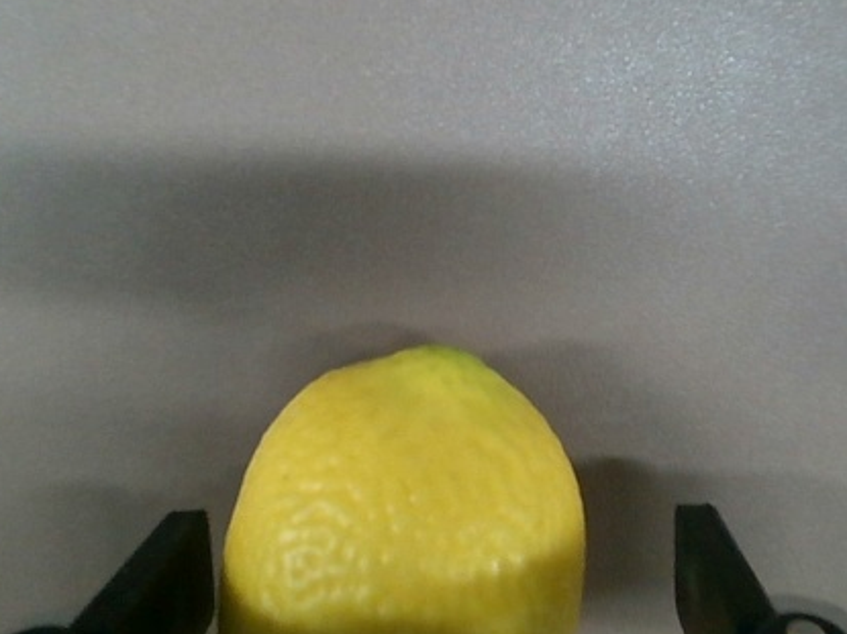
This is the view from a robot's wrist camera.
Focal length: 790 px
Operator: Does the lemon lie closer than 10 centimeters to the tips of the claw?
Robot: Yes
